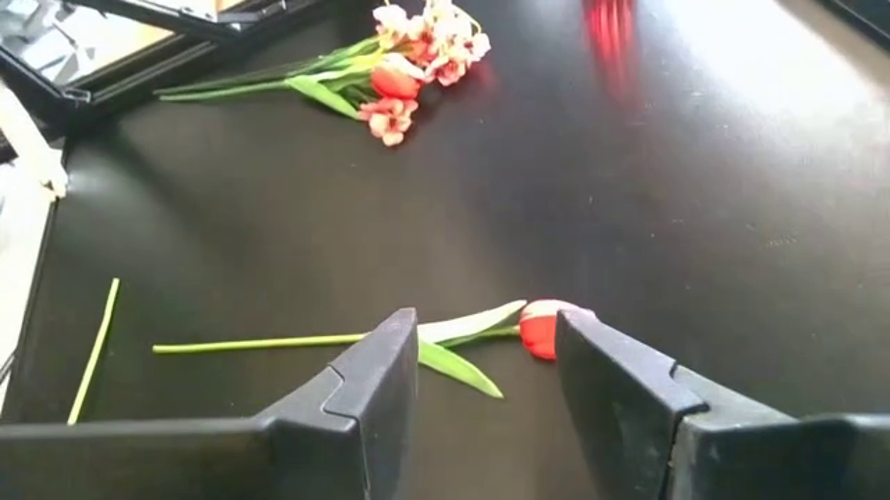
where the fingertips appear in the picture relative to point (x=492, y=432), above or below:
above
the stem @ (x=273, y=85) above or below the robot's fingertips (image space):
above
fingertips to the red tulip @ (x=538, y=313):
15.7 centimetres
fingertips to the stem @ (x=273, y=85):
44.3 centimetres
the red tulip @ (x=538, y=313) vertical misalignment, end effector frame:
down: 7.0 centimetres
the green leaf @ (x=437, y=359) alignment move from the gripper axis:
left: 2.1 centimetres, down: 10.8 centimetres
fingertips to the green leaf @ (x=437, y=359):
18.3 centimetres
